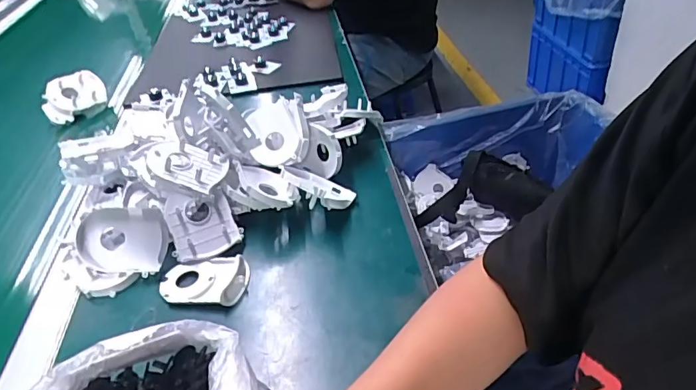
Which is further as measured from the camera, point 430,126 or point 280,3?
point 280,3

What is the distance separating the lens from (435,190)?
1.00 meters

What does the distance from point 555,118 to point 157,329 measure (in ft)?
2.68

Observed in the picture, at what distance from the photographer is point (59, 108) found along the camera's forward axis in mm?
788

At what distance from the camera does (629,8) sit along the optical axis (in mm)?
1276

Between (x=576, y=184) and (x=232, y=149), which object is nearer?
(x=576, y=184)

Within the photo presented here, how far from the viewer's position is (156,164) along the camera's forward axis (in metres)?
0.55

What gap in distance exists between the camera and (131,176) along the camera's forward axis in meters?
0.58

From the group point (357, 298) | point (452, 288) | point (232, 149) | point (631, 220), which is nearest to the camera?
point (631, 220)

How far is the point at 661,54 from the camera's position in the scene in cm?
125.5

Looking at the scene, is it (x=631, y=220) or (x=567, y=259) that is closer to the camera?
(x=631, y=220)

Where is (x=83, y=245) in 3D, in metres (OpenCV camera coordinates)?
(-0.260, 0.051, 0.513)

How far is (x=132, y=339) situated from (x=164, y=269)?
14.4 centimetres

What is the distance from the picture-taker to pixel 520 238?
356 mm

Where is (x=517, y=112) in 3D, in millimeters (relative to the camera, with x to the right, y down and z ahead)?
(326, -160, 958)

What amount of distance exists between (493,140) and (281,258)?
0.61 meters

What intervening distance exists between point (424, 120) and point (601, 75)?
85.3 cm

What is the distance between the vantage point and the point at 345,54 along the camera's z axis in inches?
35.94

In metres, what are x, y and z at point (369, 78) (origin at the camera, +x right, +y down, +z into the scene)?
(0.056, -0.296, 1.285)

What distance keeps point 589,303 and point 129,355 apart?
33.6 cm

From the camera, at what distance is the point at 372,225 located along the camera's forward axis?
547 mm

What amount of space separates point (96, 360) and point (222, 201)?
0.21 metres

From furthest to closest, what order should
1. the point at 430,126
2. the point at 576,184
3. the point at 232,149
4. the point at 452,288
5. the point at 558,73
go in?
1. the point at 558,73
2. the point at 430,126
3. the point at 232,149
4. the point at 452,288
5. the point at 576,184
